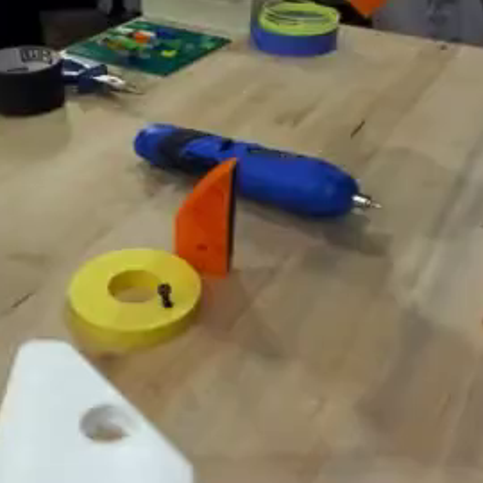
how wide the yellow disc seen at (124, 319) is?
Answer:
0.087 m
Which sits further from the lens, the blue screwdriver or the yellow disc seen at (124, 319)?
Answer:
the blue screwdriver
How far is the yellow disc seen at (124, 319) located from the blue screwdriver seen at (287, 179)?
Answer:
0.191 m
